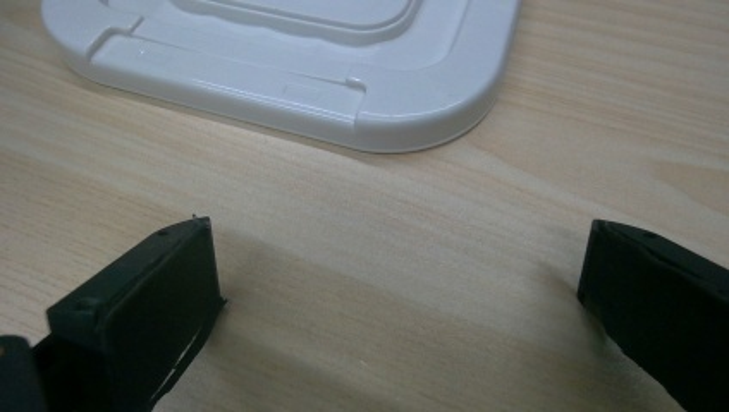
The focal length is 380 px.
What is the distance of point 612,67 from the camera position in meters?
0.134

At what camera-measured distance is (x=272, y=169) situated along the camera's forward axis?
0.115 m

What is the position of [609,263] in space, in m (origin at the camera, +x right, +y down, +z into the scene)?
(0.050, 0.012, 0.075)

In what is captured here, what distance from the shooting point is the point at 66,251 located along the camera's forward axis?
0.104 meters

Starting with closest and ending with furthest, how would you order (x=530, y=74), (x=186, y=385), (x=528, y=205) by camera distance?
(x=186, y=385) → (x=528, y=205) → (x=530, y=74)

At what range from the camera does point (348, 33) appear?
0.128 m

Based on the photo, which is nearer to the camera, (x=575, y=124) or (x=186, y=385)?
(x=186, y=385)

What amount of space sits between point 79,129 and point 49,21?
0.042m

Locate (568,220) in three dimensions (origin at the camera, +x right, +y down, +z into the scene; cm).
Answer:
(5.8, 0.4, 10.6)

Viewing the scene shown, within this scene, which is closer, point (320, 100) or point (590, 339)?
point (590, 339)

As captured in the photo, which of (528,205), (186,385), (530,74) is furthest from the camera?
(530,74)

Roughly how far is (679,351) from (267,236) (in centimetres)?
9.2

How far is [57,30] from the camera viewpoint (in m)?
0.127

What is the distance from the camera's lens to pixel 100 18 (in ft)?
0.425

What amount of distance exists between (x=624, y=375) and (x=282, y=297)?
0.085m

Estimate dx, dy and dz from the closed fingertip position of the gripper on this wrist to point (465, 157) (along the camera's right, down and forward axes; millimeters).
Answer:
(23, -22, 4)

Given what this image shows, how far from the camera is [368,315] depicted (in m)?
0.095

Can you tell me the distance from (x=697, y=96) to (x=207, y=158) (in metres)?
0.165

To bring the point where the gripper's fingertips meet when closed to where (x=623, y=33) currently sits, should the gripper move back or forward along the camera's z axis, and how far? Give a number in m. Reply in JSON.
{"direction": "forward", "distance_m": 0.029}

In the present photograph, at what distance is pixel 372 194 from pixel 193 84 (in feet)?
0.220

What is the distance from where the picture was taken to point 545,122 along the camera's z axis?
0.402ft

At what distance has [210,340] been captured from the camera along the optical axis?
0.092 meters

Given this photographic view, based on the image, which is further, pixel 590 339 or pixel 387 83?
pixel 387 83

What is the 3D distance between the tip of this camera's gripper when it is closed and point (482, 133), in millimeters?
43

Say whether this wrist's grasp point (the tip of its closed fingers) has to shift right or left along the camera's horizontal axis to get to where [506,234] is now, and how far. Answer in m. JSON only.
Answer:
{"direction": "right", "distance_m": 0.031}

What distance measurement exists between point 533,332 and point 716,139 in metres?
0.092

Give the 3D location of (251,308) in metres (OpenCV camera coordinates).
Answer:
(-0.029, 0.026, 0.096)
